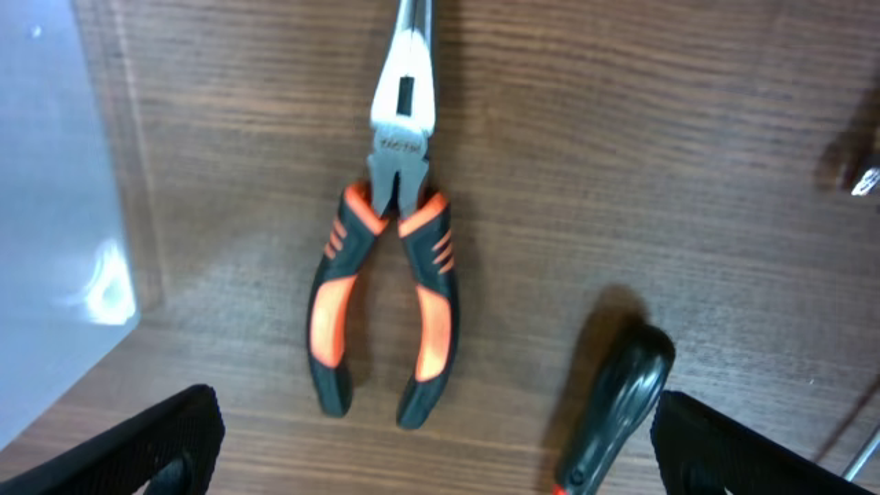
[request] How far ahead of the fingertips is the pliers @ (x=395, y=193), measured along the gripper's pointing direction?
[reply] 0.062 meters
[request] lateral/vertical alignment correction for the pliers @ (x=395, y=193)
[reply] 0.013 meters to the left, 0.028 meters up
